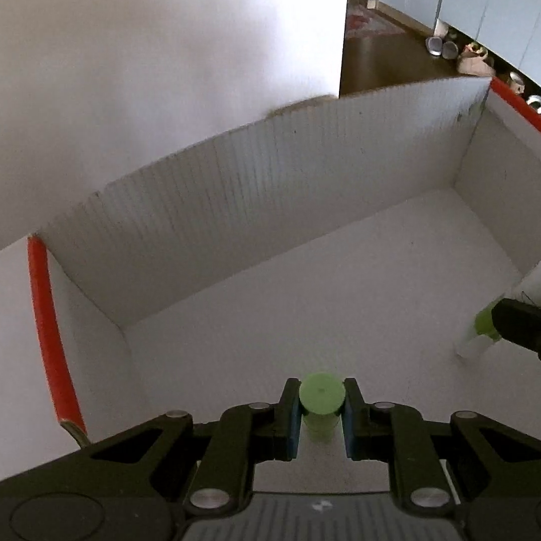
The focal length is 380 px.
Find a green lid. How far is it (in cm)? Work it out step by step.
Location: (323, 392)
Endpoints: (299, 393), (345, 393)
Size in the image = 345 - 299 = 46 px
Actual size ≈ 1.5 cm
Distance from the camera = focal length · actual size / size in the image = 380 · 1.5 / 46 = 12.4 cm
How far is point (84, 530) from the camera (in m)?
0.04
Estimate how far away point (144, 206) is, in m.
0.15
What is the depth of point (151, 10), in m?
0.57
